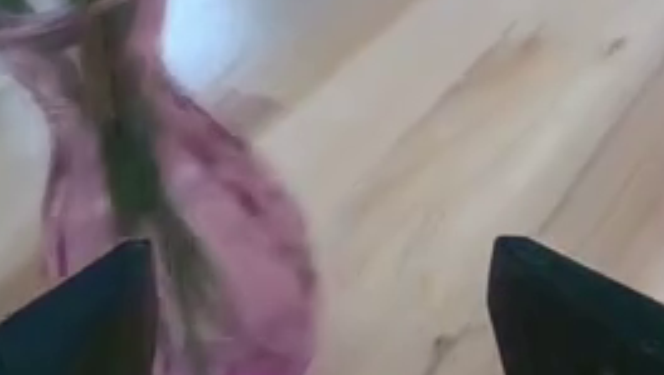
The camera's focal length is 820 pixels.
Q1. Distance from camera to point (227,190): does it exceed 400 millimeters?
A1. Nope

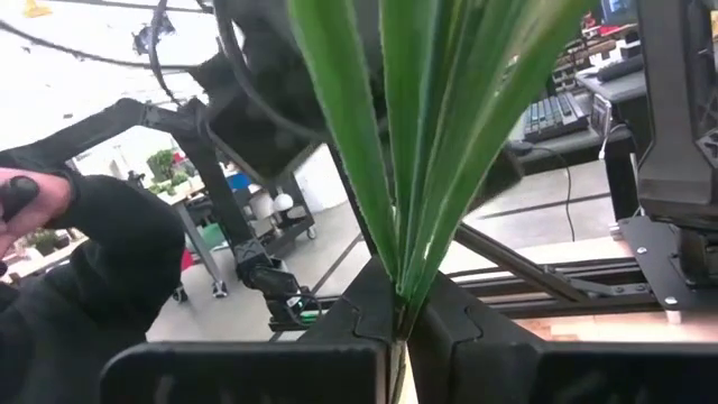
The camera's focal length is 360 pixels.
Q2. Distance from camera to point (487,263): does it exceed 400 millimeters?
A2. Yep

